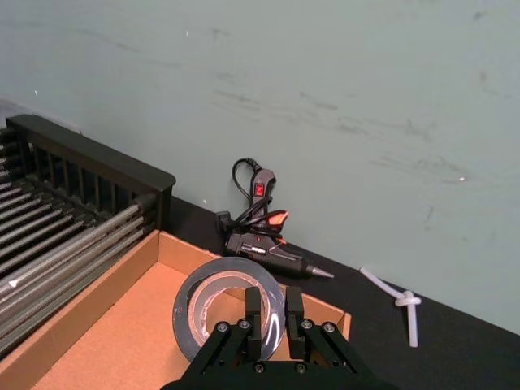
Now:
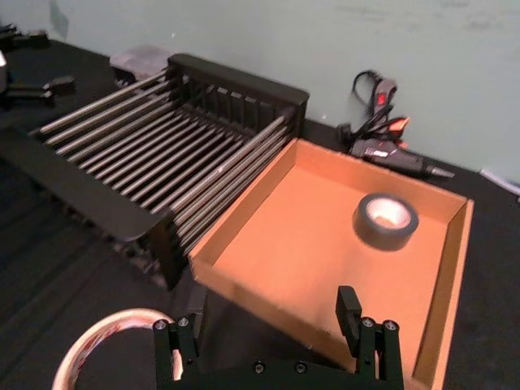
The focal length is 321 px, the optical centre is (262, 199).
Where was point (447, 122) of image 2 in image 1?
[326, 217]
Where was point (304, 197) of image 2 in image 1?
[162, 304]
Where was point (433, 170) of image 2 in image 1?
[313, 270]
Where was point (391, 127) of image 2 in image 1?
[270, 221]
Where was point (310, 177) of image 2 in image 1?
[175, 277]
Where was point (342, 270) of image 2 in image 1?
out of view
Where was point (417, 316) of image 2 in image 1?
out of view
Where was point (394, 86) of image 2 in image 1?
[273, 177]
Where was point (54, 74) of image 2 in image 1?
out of view
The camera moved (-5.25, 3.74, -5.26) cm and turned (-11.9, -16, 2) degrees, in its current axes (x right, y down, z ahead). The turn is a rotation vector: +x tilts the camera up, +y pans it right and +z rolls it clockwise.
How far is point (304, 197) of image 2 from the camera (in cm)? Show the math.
Match in image 1: (162, 304)
Lens distortion: small
Without the rotation = (162, 304) rotated by (11.9, 16, -2) degrees = (259, 232)
Shift in x = 259 - 304 = -45 px
Pixels from centre = 259 - 262 = -3 px
Depth = (focal length * move right - pixels from centre * move ahead) / shift = (321 * (-5.25) - (-3) * (-5.26)) / (-45) = (-1685.25 - 15.78) / (-45) = -1701.03 / (-45) = 37.8 cm
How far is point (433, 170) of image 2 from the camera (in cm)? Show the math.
Match in image 1: (313, 270)
Lens distortion: small
Without the rotation = (313, 270) rotated by (11.9, 16, -2) degrees = (411, 201)
Shift in y = 201 - 170 = 31 px
Pixels from centre = 201 - 199 = 2 px
Depth = (focal length * move down - pixels from centre * move ahead) / shift = (321 * 3.74 - 2 * (-5.26)) / 31 = (1200.54 - (-10.52)) / 31 = 1211.06 / 31 = 39.1 cm
